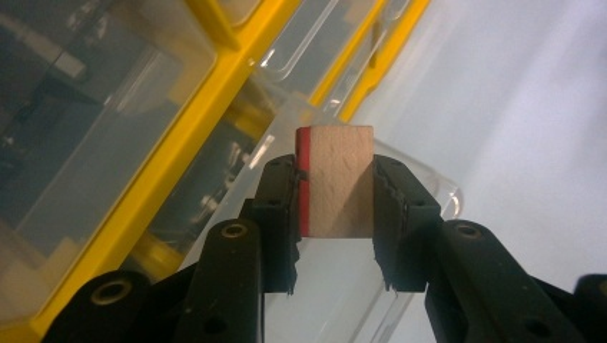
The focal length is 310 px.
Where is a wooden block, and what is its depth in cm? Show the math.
Pixel: (334, 149)
Endpoints: (334, 126), (334, 236)
Apparent size = 236 - 126 = 110 px
Actual size: about 3.0 cm
Distance = focal length * actual size / apparent size = 310 * 3.0 / 110 = 8.5 cm
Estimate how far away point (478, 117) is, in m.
0.31
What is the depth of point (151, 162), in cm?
12.2
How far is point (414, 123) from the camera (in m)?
0.32
